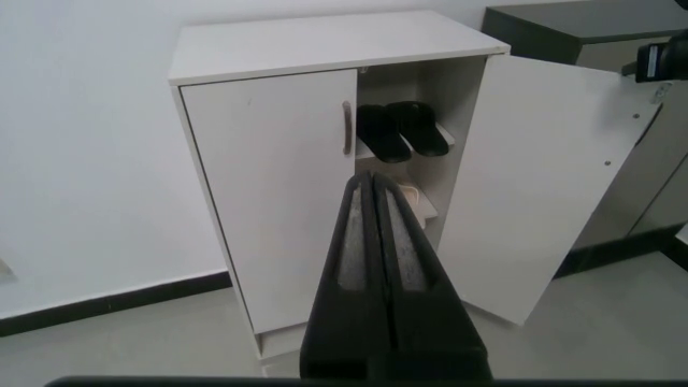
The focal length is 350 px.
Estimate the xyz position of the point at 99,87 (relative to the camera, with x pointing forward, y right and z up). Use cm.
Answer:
(61.4, -42.4, 19.1)

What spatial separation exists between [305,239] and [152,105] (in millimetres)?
378

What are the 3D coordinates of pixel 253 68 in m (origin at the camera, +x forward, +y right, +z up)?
(0.418, -0.106, 0.153)

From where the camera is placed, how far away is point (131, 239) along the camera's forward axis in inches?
32.43

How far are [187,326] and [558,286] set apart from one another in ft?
3.470

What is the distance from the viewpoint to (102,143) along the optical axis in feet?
2.206

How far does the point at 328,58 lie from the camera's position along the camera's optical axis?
0.442m

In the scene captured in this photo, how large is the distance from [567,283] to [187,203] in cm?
109.2

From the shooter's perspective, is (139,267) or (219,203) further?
(139,267)

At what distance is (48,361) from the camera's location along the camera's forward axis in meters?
0.851

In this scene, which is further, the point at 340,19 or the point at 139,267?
the point at 139,267

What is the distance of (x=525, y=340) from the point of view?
927 millimetres

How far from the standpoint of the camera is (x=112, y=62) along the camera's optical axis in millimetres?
599

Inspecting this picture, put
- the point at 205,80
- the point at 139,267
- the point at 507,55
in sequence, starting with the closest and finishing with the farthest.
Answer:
1. the point at 205,80
2. the point at 507,55
3. the point at 139,267

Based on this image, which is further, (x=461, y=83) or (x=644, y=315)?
(x=644, y=315)

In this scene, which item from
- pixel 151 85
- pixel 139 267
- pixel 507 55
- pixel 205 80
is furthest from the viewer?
pixel 139 267

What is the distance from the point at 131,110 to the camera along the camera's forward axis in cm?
65.0

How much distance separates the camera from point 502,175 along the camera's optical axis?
614mm

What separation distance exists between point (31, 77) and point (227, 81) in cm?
41.2

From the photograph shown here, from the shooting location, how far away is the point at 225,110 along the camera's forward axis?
17.17 inches

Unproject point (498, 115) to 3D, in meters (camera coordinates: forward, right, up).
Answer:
(0.559, 0.245, 0.129)

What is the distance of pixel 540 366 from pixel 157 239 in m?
0.989

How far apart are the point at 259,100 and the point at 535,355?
91.6 cm
